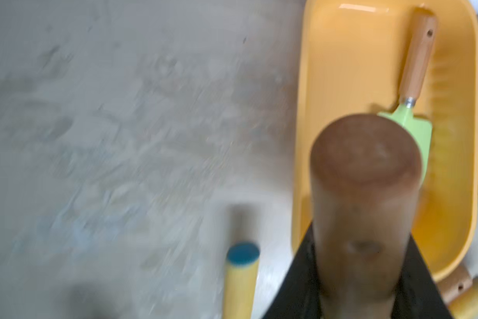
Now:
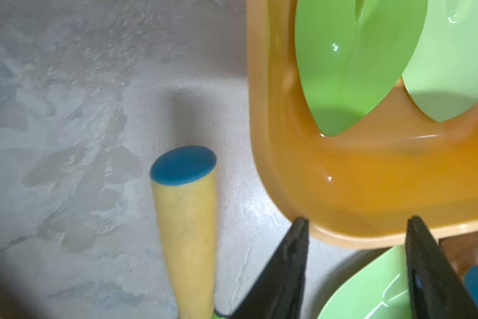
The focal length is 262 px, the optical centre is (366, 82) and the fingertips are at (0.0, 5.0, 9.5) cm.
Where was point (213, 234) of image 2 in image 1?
[251, 302]
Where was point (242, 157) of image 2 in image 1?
[270, 243]
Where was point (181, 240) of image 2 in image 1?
[237, 303]
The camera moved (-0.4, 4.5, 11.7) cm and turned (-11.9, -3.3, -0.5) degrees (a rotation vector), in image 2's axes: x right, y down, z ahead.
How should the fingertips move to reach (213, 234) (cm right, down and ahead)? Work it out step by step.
In image 1: (251, 302)
Lens distortion: small
With the camera's turn undone = (251, 302) rotated by (11.9, 3.3, 0.5) degrees = (281, 218)
Parallax in x = 281 - 213 = 68 px
Pixels from centre = 281 - 366 = -85 px
Depth = (focal length × move right - pixels from centre × move ahead) / parallax = (262 × (-0.4) - (-85) × 11.7) / 68 = (-104.8 - (-994.5)) / 68 = 889.7 / 68 = 13.1 cm
Right of the camera ≈ -7.6 cm
Down from the camera ≈ 7.1 cm
From the fingertips = (right, down, depth) - fingertips = (-7.6, 7.1, 13.1) - (0.0, 5.0, 9.5) = (-7.6, 2.1, 3.6) cm
Would the fingertips close on that exact spot? no
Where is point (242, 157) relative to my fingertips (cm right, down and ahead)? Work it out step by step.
In image 1: (270, 243)
Lens distortion: small
With the camera's turn undone = (270, 243) rotated by (11.9, 3.3, 0.5) degrees = (294, 173)
Parallax in x = 294 - 242 = 52 px
Pixels from centre = 294 - 366 = -72 px
Depth = (focal length × move right - pixels from centre × move ahead) / parallax = (262 × (-0.4) - (-72) × 11.7) / 52 = (-104.8 - (-842.4)) / 52 = 737.6 / 52 = 14.2 cm
Right of the camera ≈ -6.7 cm
Down from the camera ≈ 3.8 cm
From the fingertips = (right, down, depth) - fingertips = (-6.7, 3.8, 14.2) - (0.0, 5.0, 9.5) = (-6.7, -1.2, 4.7) cm
Would the fingertips close on that exact spot? no
